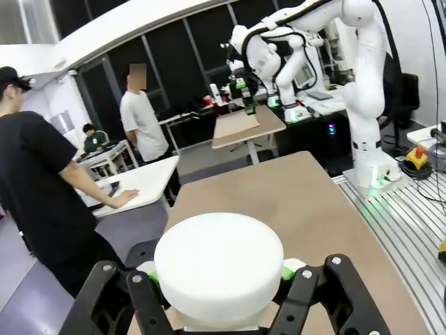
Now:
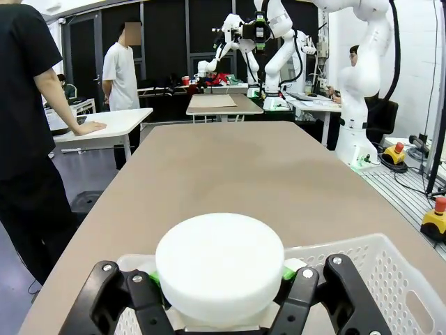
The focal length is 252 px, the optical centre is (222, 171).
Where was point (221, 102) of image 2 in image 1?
[245, 123]
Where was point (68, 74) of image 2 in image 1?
[95, 121]
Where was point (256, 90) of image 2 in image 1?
[276, 98]
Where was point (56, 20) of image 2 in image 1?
[67, 73]
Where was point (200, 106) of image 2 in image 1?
[225, 134]
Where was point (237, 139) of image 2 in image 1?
[254, 196]
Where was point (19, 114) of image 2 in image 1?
[57, 209]
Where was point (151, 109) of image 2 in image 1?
[177, 158]
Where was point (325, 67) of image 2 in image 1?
[339, 48]
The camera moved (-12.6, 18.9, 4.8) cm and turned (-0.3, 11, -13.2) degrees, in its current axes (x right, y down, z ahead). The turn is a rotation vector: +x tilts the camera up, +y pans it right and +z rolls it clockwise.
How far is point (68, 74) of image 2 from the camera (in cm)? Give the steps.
Match in image 1: (95, 121)
Lens distortion: too large to triangulate
Estimated depth ≈ 429.7 cm
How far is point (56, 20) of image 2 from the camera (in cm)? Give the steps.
Match in image 1: (67, 73)
Lens distortion: too large to triangulate
Estimated depth ≈ 367.1 cm
